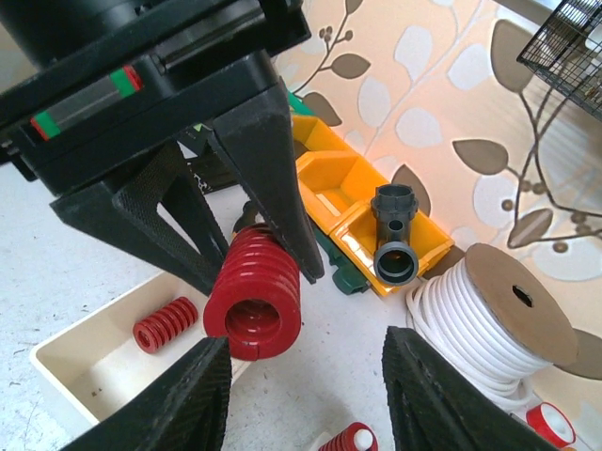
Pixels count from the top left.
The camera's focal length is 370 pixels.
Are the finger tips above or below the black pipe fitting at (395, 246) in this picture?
Below.
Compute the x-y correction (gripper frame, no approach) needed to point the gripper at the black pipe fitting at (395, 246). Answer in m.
0.116 m to the right, 0.161 m down.
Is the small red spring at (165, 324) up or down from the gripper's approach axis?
Down.
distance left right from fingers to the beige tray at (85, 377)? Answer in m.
0.172 m to the left.
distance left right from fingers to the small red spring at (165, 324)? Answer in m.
0.123 m to the left.
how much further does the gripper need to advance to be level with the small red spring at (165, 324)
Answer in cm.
17.6 cm.
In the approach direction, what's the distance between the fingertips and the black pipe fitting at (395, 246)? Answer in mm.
332 mm.
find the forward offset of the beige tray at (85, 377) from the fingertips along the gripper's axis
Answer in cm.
12.7 cm.
